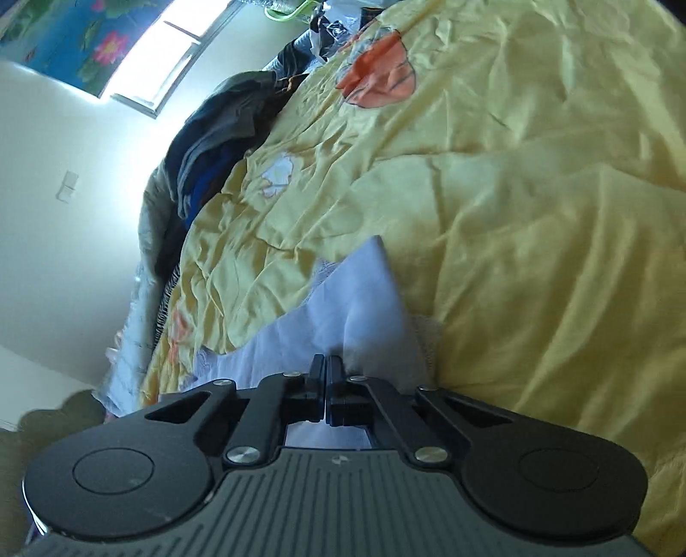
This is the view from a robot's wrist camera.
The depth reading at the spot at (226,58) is 1461 mm.
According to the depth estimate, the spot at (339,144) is 224 mm from the camera.
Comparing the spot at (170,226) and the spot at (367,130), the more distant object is the spot at (170,226).
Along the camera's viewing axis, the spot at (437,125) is 153 mm out.
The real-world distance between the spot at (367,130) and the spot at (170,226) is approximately 733 mm.
